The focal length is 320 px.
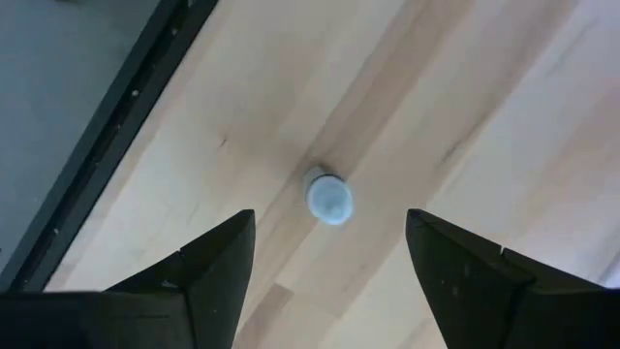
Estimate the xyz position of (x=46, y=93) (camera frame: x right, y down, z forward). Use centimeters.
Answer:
(-11.7, -3.6, 14.0)

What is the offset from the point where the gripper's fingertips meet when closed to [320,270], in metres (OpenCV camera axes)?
(-0.004, 0.033, 0.059)

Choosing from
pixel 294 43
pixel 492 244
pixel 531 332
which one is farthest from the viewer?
pixel 294 43

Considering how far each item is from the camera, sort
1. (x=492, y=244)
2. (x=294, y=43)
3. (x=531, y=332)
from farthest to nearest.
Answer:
(x=294, y=43)
(x=492, y=244)
(x=531, y=332)

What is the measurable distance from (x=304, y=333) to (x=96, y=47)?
17.5cm

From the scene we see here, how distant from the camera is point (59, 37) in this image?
0.446 ft

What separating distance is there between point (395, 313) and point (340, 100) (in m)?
0.122

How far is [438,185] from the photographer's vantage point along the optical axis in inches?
6.47

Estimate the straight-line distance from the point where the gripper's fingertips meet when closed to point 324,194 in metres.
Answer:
0.021

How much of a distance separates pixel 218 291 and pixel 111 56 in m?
0.123

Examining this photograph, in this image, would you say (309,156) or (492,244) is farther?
(309,156)

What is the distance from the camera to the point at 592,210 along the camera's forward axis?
175mm

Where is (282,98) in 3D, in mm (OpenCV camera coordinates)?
(-12, -36, 149)

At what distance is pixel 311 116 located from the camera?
15.2 centimetres

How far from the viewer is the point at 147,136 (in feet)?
0.482

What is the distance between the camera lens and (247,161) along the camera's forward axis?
0.503 feet

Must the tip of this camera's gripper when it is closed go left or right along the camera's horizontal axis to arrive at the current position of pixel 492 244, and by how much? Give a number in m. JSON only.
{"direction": "right", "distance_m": 0.037}

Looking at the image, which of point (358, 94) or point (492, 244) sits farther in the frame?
point (358, 94)

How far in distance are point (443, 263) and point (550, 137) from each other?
0.125 metres

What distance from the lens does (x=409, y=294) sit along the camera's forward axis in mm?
176

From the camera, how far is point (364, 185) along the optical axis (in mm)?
161

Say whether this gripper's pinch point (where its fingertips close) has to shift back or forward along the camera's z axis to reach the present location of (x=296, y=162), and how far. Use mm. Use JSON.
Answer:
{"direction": "forward", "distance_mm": 46}

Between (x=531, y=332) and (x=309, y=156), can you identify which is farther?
(x=309, y=156)

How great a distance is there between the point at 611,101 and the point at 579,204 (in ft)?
0.184

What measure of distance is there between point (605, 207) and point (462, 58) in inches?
4.76

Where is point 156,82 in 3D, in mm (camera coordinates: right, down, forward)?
(-69, -42, 143)

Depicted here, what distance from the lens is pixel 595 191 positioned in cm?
17.2
